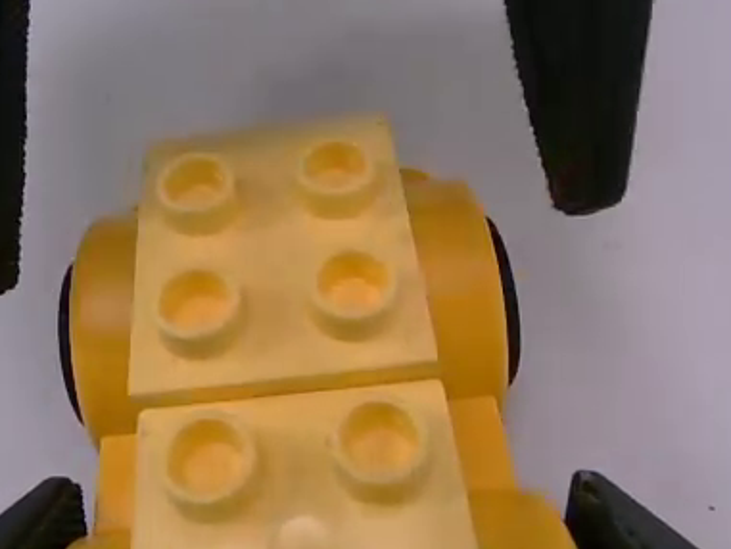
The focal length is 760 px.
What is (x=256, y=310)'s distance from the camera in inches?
3.27

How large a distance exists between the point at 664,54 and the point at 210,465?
0.14m

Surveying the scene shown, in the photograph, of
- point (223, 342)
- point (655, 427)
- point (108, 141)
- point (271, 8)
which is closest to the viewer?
point (223, 342)

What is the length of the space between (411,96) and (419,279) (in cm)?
8.6

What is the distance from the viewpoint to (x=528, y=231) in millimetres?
141

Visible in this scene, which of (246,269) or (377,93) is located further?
(377,93)

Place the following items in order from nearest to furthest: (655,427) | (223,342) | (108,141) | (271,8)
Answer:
(223,342)
(655,427)
(108,141)
(271,8)

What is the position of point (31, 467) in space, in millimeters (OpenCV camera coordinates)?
(-52, 30, 115)

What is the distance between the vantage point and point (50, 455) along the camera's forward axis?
0.380ft

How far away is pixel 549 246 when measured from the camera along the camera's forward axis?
0.14 meters

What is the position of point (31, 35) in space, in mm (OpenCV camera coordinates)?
(-82, -59, 177)

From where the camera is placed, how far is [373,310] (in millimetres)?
81

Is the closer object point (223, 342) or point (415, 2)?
point (223, 342)

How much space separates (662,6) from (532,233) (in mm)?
79

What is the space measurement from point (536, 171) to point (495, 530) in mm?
88

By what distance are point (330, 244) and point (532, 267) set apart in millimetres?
59

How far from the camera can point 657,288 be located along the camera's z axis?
13.4 cm

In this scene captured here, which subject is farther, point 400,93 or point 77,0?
point 77,0

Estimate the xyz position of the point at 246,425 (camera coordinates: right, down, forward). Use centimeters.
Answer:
(-1.2, 1.5, 7.6)

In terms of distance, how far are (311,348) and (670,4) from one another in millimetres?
145

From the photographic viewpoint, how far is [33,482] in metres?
0.11

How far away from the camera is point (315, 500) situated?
72 mm

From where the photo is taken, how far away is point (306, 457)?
0.07 meters
